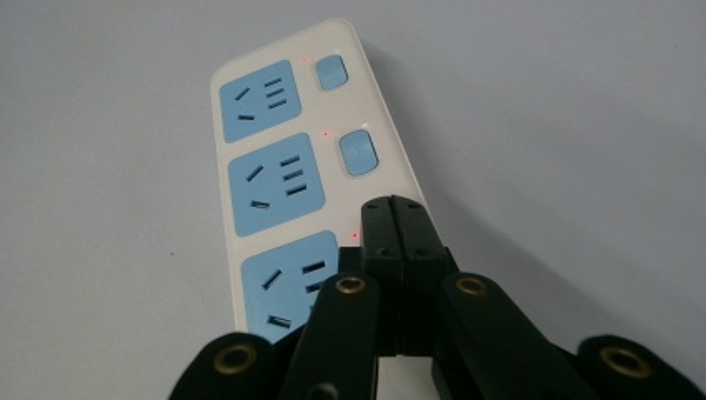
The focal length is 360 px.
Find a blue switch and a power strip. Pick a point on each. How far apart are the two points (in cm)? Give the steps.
Blue switch: at (332, 72), depth: about 14.7 cm
Power strip: at (312, 157), depth: about 13.2 cm
Offset across the image: about 3.7 cm
Depth offset = 14.7 - 13.2 = 1.5 cm
Total distance = sqrt(offset across the image^2 + depth offset^2) = sqrt(3.7^2 + 1.5^2) = 4.0 cm
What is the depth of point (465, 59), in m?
0.17
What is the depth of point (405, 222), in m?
0.09
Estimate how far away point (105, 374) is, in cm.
15.1
